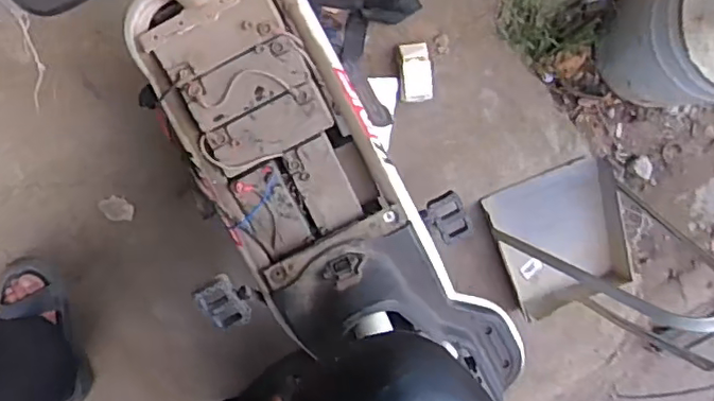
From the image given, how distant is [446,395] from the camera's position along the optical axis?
60.0cm

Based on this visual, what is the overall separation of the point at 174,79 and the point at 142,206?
0.386 metres

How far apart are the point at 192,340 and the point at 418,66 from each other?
707mm

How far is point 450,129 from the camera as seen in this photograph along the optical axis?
1255mm

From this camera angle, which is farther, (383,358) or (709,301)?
(709,301)

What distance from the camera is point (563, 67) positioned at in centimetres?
131.9

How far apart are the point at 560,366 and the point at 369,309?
31.30 inches

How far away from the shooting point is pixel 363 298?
911 millimetres

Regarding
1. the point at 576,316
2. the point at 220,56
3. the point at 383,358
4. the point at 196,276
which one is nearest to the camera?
the point at 383,358

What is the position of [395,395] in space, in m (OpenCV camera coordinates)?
(0.036, 0.184, 0.600)

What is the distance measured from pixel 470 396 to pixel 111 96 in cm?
82.2

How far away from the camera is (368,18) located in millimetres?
1149

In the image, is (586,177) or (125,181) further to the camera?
(586,177)

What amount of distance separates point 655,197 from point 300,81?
99.5 centimetres

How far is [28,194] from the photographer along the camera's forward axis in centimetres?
111.8

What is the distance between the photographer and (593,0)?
134.4 centimetres

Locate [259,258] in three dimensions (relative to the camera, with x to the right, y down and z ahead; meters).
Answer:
(-0.147, 0.086, 0.938)

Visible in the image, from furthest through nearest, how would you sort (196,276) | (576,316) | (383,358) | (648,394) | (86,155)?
(648,394) → (576,316) → (196,276) → (86,155) → (383,358)

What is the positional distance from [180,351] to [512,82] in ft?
2.848

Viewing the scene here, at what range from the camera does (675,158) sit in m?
1.486

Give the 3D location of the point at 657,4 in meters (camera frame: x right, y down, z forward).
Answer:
(0.550, -0.360, 1.138)

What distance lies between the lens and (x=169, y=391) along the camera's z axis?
1268 mm

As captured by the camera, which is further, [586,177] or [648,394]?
[648,394]
